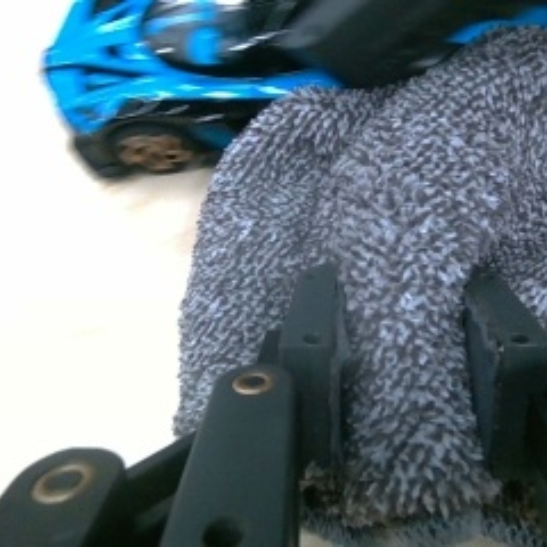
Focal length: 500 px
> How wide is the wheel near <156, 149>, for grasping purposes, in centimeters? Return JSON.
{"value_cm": 2.1}
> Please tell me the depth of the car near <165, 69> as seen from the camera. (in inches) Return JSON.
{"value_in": 5.1}
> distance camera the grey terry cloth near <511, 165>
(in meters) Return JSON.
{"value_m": 0.093}
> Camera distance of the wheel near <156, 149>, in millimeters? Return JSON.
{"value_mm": 132}
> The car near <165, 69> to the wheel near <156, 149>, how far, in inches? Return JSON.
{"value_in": 0.8}
